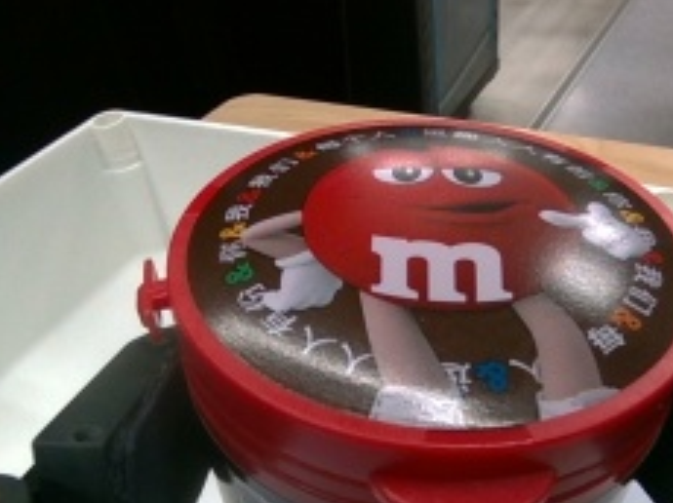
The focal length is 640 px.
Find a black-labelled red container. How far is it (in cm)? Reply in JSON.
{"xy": [431, 290], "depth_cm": 7.4}
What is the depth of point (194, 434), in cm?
8.9
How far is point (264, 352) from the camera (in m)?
0.067
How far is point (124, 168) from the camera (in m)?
0.337
